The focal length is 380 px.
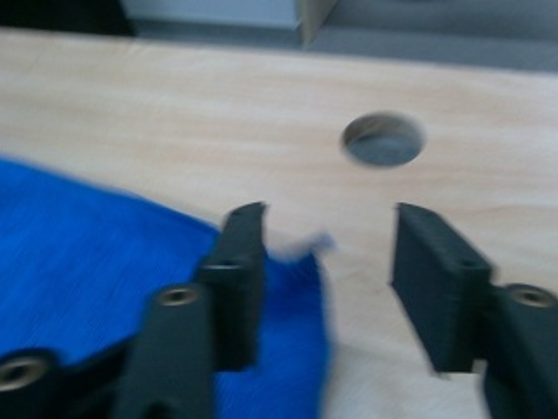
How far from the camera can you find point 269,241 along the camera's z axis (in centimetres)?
19.8

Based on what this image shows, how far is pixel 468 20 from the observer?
136.0cm

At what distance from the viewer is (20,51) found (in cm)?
39.2

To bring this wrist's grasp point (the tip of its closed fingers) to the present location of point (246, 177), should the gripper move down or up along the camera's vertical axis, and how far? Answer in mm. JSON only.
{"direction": "up", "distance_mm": 26}

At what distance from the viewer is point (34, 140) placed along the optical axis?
29.0 centimetres

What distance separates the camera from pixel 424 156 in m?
0.22

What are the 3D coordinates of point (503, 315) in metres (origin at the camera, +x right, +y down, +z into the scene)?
(0.038, 0.018, 0.062)

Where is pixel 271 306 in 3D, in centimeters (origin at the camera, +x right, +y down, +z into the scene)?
(-0.3, 4.3, 17.0)

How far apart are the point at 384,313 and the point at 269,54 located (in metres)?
0.23

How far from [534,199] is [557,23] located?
150.3cm

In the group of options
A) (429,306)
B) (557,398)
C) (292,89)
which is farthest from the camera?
(292,89)

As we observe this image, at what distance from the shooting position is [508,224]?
0.18 m

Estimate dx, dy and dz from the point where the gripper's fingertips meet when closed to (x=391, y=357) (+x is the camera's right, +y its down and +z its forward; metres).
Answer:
(0.032, 0.054, 0.041)

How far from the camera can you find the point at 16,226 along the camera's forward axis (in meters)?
0.23

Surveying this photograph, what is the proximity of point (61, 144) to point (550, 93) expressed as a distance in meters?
0.33

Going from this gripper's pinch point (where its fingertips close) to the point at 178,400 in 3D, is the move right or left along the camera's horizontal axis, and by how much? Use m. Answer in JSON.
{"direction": "left", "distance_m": 0.027}

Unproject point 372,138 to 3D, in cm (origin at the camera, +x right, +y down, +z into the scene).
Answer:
(5.8, -4.4, 23.3)

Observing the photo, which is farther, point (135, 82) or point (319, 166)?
point (135, 82)

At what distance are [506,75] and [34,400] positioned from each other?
11.60 inches

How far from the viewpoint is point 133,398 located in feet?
0.16

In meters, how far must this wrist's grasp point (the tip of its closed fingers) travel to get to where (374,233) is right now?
0.09

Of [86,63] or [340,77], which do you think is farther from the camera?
[86,63]

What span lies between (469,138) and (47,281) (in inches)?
9.77

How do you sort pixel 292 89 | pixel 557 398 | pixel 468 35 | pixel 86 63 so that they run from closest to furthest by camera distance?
pixel 557 398
pixel 292 89
pixel 86 63
pixel 468 35

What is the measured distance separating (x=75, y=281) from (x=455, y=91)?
256 mm

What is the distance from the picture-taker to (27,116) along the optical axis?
31.3cm
